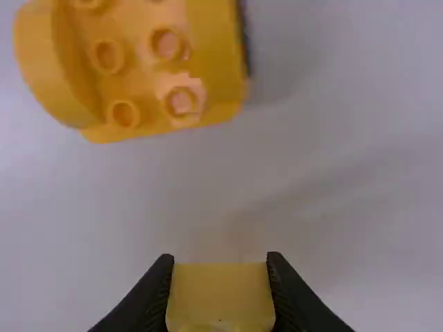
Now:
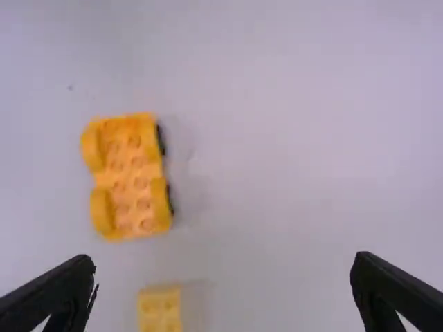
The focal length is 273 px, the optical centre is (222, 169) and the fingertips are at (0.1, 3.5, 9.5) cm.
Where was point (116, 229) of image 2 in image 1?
[106, 114]
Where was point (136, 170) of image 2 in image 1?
out of view
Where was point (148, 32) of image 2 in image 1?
out of view
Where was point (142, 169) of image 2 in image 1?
out of view
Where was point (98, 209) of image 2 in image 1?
[42, 65]
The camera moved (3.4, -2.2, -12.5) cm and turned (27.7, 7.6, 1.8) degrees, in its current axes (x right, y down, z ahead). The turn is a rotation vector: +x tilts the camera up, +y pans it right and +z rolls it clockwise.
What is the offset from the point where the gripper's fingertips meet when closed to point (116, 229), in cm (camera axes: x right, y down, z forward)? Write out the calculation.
Same point in image 1: (106, 114)
Lens distortion: small
Without the rotation = (106, 114) rotated by (-27.7, -7.6, -1.8) degrees = (57, 255)
Disparity in x = 57 − 116 = -59 px
Pixels from centre = 57 − 222 = -165 px
Depth = (focal length × move right − pixels from centre × move ahead) / disparity = (273 × 3.4 − (-165) × (-12.5)) / (-59) = (928.2 − 2062.5) / (-59) = -1134.3 / (-59) = 19.2 cm
Right of the camera = (x − centre x) × depth / focal length = (116 − 222) × 19.2 / 273 = -7.5 cm
Down from the camera = (y − centre y) × depth / focal length = (229 − 169) × 19.2 / 273 = 4.2 cm
From the fingertips = (right, down, depth) − fingertips = (-7.5, 4.2, 19.2) − (0.1, 3.5, 9.5) = (-7.6, 0.7, 9.7) cm
Between the fingers? no
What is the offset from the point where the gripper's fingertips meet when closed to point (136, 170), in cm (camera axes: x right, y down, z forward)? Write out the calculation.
Same point in image 1: out of view, so can't triangulate
Estimated depth ≈ 20.0 cm
Right of the camera = (x − centre x) × depth / focal length = (136 − 222) × 20.0 / 273 = -6.3 cm
Down from the camera = (y − centre y) × depth / focal length = (170 − 169) × 20.0 / 273 = 0.1 cm
From the fingertips = (right, down, depth) − fingertips = (-6.3, 0.1, 20.0) − (0.1, 3.5, 9.5) = (-6.4, -3.4, 10.5) cm
Between the fingers? no
